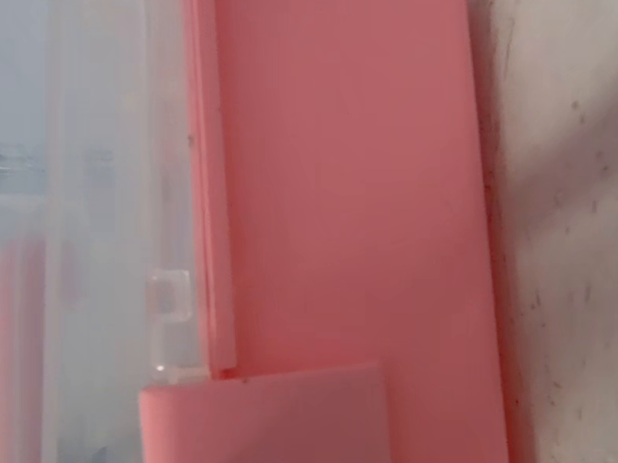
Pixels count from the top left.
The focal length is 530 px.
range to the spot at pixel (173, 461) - 94 mm
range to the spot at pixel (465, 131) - 137 mm
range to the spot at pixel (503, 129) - 139 mm
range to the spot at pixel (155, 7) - 128 mm
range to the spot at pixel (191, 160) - 119 mm
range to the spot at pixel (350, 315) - 119 mm
